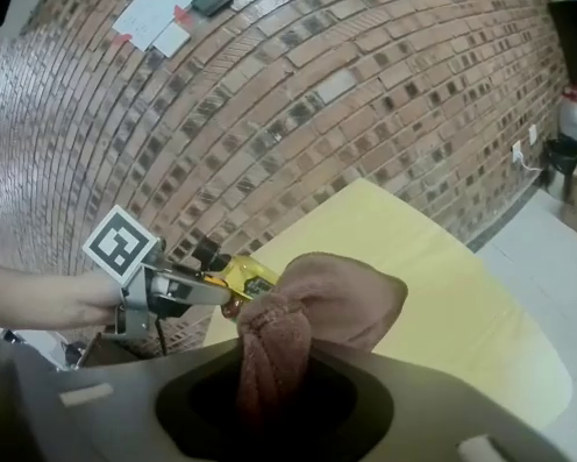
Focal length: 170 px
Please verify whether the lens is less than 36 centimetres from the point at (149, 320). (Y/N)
Y
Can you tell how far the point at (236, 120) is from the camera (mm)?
446 millimetres
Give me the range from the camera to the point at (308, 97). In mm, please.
428 millimetres
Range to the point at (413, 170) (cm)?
53.2 centimetres
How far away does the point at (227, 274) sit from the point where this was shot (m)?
0.224 metres
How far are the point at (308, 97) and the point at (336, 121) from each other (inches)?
4.0 inches
